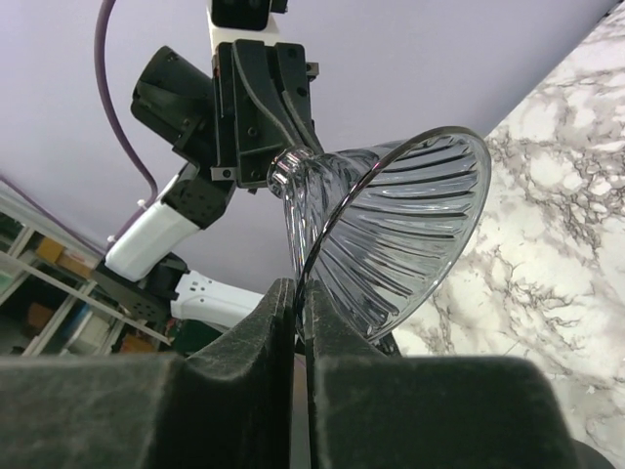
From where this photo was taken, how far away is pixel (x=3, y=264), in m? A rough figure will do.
roughly 2.46 m
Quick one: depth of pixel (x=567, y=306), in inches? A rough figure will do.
roughly 17 in
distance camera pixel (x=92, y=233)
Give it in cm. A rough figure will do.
roughly 77 cm
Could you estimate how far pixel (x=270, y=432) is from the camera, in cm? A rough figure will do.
roughly 8 cm
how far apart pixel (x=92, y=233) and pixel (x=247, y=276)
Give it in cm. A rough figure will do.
roughly 33 cm
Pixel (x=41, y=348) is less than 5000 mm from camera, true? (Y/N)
Y
